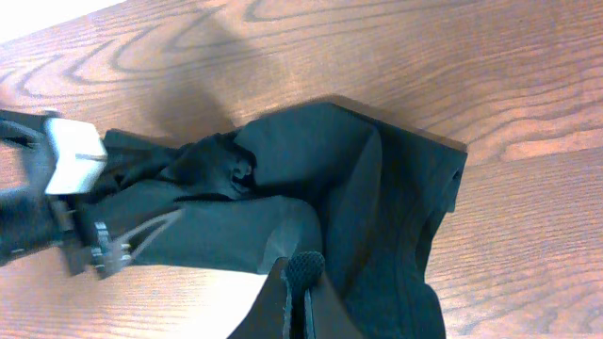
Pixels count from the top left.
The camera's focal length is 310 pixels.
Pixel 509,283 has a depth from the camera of 0.318 metres.
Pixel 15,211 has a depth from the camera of 0.230 metres.
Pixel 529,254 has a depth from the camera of 0.316 metres.
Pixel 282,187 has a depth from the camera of 0.371 metres.
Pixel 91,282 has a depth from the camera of 0.455 metres.
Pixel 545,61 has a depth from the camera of 0.332 metres.
